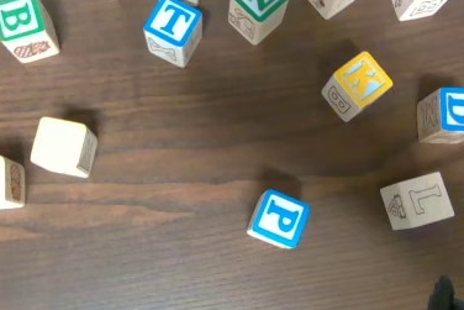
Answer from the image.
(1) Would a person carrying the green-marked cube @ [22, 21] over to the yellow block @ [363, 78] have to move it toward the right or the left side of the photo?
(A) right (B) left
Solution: A
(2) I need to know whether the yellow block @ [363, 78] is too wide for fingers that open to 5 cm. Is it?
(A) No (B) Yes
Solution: A
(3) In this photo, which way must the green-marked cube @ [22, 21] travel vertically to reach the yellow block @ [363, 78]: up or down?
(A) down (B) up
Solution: A
